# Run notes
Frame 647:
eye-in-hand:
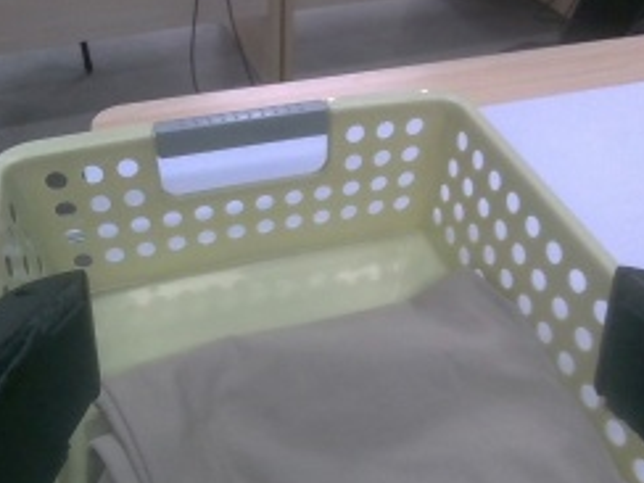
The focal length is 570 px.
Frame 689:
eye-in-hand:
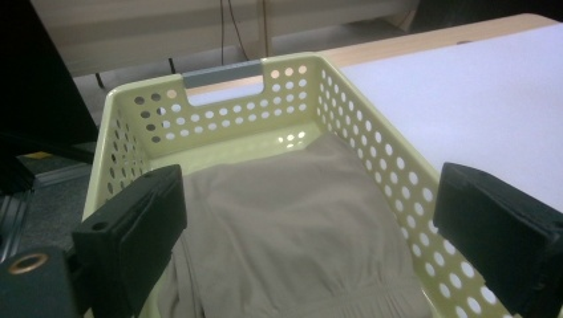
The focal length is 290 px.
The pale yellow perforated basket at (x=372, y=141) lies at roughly 23.6 cm from the camera.
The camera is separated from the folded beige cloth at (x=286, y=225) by 21.4 cm.
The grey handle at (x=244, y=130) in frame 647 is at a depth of 25.3 cm.
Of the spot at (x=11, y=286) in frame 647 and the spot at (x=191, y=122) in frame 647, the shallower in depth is the spot at (x=11, y=286) in frame 647.
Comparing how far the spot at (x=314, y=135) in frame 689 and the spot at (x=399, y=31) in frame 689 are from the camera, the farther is the spot at (x=399, y=31) in frame 689.
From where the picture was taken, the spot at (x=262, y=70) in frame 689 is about 29.3 cm away.
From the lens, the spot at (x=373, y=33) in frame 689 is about 205.6 cm away.
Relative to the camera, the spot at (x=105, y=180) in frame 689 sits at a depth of 19.3 cm.
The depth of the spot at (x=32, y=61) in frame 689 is 89.9 cm.
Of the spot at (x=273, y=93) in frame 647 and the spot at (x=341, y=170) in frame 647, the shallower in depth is the spot at (x=341, y=170) in frame 647.
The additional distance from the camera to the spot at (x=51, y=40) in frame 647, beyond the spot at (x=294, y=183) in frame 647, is 101.8 cm.
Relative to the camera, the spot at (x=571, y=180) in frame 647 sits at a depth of 37.2 cm.
